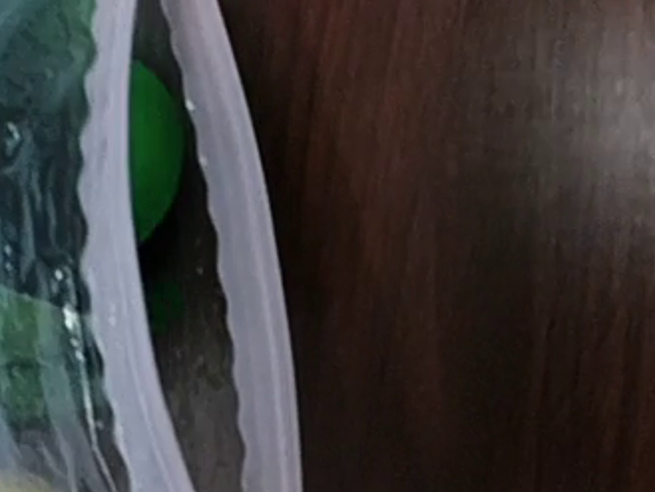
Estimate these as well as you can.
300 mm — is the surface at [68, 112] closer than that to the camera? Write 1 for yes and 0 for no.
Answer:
1
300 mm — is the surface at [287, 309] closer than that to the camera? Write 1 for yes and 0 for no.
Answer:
1
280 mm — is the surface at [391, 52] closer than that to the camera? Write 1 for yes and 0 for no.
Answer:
1
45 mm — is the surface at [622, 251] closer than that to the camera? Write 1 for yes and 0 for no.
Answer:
0
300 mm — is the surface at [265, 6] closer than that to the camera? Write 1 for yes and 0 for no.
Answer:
1
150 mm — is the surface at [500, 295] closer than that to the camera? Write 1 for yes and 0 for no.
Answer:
1
